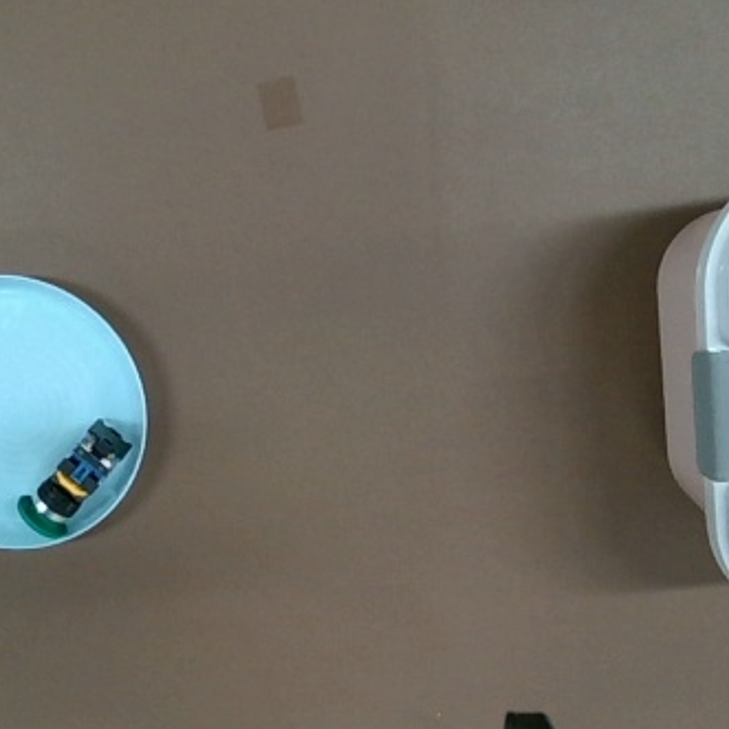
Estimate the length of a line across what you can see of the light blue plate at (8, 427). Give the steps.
True size: about 18.2 cm
Endpoints: (8, 276), (8, 547)
Apparent size = 547 - 276 = 271 px
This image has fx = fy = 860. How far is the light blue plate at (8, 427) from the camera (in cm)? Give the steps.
Depth = focal length * true size / apparent size = 860 * 18.2 / 271 = 57.8 cm
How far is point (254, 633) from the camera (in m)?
0.60
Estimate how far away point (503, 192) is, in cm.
54.1
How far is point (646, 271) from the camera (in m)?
0.55
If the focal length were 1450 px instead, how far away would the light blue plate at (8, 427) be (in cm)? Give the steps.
Depth = focal length * true size / apparent size = 1450 * 18.2 / 271 = 97.4 cm
